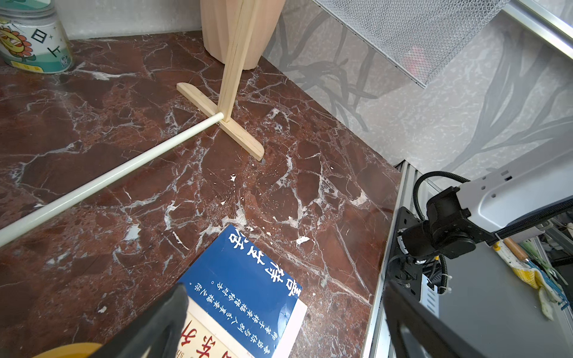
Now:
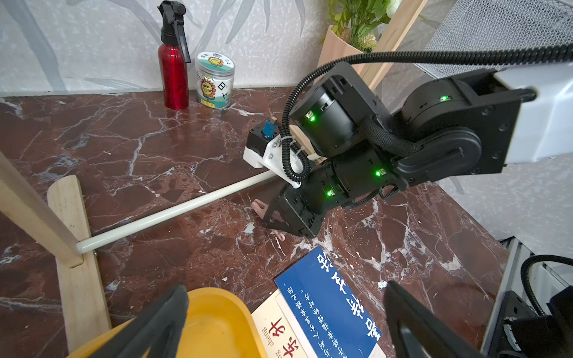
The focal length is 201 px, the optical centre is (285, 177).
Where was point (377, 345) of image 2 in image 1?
[298, 301]
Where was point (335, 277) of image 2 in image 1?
[251, 251]
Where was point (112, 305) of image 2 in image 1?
out of view
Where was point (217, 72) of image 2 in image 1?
[18, 11]
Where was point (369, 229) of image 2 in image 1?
[285, 189]
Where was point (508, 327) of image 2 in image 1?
[400, 238]
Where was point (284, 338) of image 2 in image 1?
[197, 341]
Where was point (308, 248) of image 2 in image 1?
[217, 231]
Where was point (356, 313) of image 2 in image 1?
[276, 279]
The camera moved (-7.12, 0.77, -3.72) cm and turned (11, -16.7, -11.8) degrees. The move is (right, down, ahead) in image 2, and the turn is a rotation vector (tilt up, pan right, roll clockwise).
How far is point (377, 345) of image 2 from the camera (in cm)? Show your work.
Same point in image 1: (298, 301)
Lens distortion: small, but non-square pixels can throw off triangulation
Depth by eye ≈ 27.7 cm
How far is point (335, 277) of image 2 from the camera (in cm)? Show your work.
Same point in image 1: (251, 251)
Lens distortion: small, but non-square pixels can throw off triangulation
Depth by eye ≈ 31.8 cm
